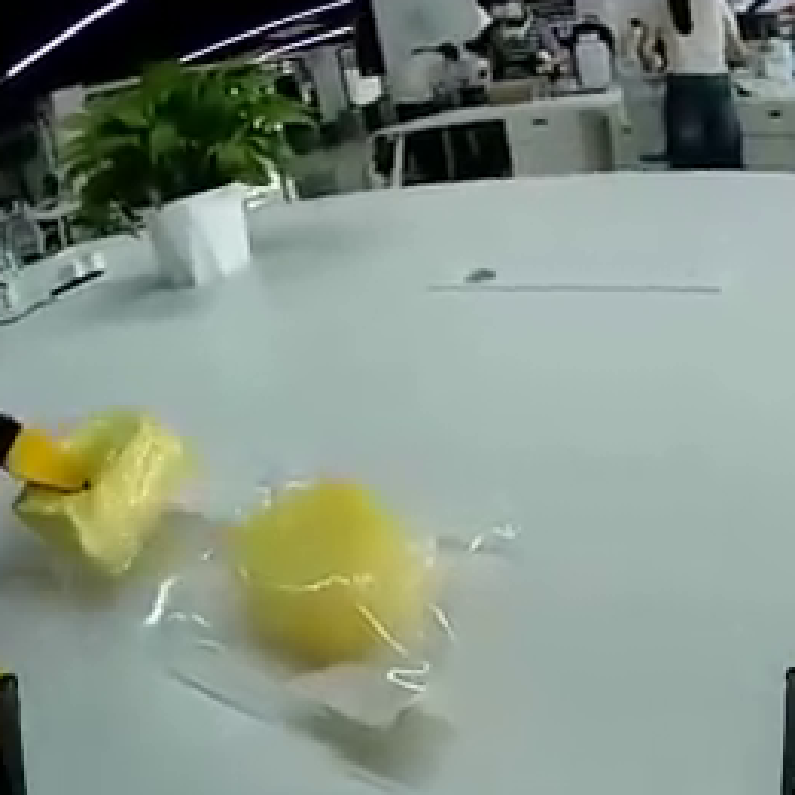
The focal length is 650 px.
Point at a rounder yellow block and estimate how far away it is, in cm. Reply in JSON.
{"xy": [333, 577], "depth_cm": 24.3}
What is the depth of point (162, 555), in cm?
33.0
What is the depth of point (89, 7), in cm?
416.2
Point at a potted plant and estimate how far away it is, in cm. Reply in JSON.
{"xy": [166, 153], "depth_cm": 73.6}
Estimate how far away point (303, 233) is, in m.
1.09
